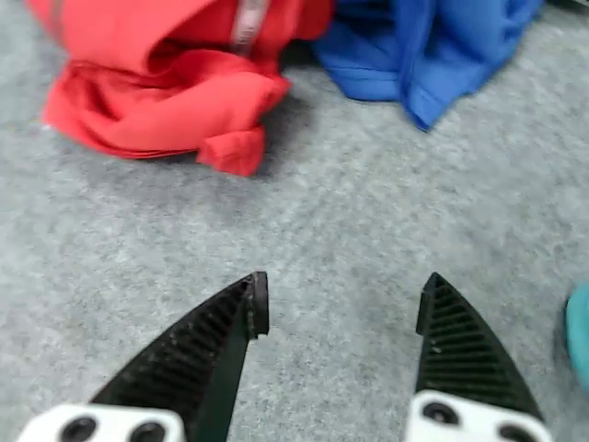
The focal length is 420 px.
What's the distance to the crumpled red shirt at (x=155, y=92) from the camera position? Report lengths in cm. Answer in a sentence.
Relative to the camera, the crumpled red shirt at (x=155, y=92) sits at a depth of 18.8 centimetres.
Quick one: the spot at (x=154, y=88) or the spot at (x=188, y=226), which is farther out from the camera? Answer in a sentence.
Between the spot at (x=188, y=226) and the spot at (x=154, y=88), the object deeper in the scene is the spot at (x=188, y=226).
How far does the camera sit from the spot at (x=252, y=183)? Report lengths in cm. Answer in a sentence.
The spot at (x=252, y=183) has a depth from the camera of 23.2 centimetres.
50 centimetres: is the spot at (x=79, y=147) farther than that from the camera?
Nope.
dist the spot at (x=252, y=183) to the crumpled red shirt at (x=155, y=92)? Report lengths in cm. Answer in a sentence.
From the spot at (x=252, y=183) to the crumpled red shirt at (x=155, y=92) it is 7.0 centimetres.
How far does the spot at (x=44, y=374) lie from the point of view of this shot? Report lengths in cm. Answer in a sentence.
From where the picture was taken, the spot at (x=44, y=374) is about 21.4 centimetres away.
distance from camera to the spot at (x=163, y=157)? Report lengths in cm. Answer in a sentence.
The image puts the spot at (x=163, y=157) at a depth of 23.0 centimetres.
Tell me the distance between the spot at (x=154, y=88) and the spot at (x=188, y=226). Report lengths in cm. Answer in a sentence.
The distance from the spot at (x=154, y=88) to the spot at (x=188, y=226) is 7.3 centimetres.
